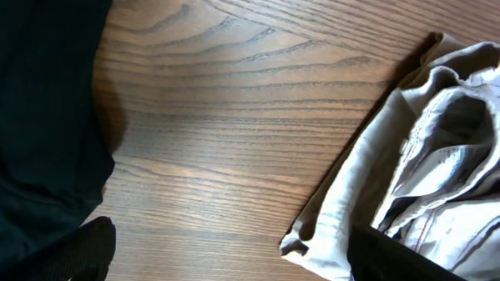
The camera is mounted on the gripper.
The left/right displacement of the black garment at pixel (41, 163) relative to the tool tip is 12.5 cm left.
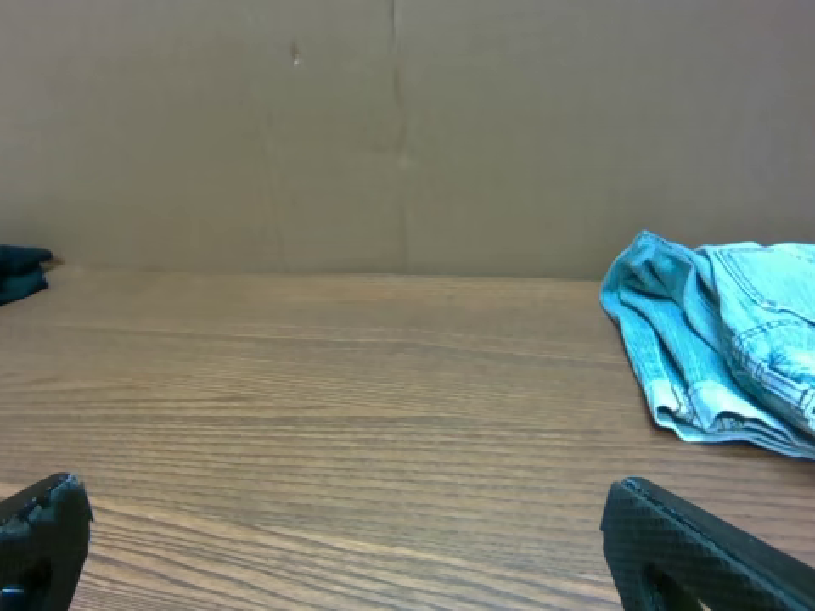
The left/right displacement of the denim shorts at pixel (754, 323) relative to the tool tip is 28.2 cm right.
